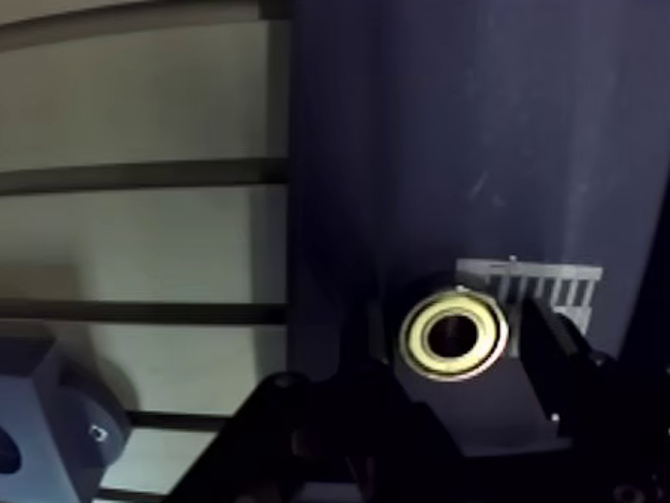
Question: How far is the point at (524,382) from me, looking through this camera (millimetres)? Answer in a sentence.
Answer: The camera is 194 mm from the point at (524,382).

Question: Need depth of the point at (412,178) from the camera. Report lengths in millimetres. Tell me briefly.
Answer: Estimated at 165 mm.

Question: Checking: how far is the point at (38,72) from my camera right now (millimetres)? Tell me briefly.
Answer: 158 mm, roughly.

Question: Report the depth value at the point at (170,211). Report lengths in millimetres. Answer in a sentence.
Answer: The depth is 177 mm.

